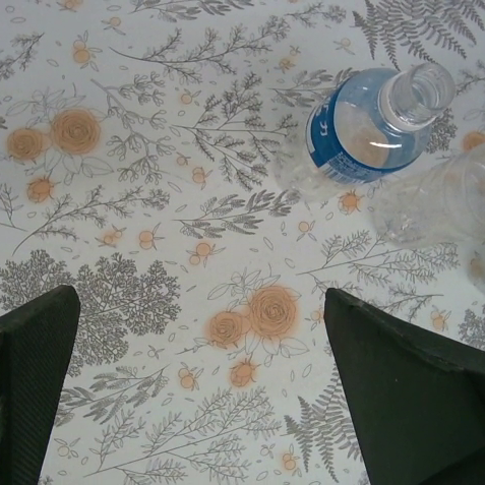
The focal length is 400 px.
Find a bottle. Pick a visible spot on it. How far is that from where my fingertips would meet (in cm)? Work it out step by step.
Where the fingertips would meet: at (199, 295), depth ≈ 14.9 cm
Bottle: at (368, 131), depth ≈ 22.6 cm
Forward = object depth − fingertip depth = 22.6 − 14.9 = 7.7 cm
Right of the fingertips ≈ 9.7 cm
Down from the fingertips ≈ -8.3 cm
Total distance = √(forward² + right² + down²) = √(7.7² + 9.7² + (-8.3)²) = 14.9 cm
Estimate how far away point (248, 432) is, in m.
0.32
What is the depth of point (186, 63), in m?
0.34
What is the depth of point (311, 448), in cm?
32.8
